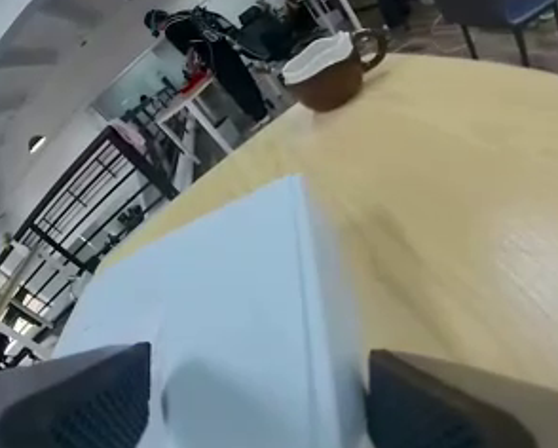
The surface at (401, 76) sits 31 cm from the camera.
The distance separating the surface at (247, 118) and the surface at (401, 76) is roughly 339 cm.
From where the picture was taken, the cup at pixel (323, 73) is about 30 cm away.
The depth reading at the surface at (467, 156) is 19 cm.
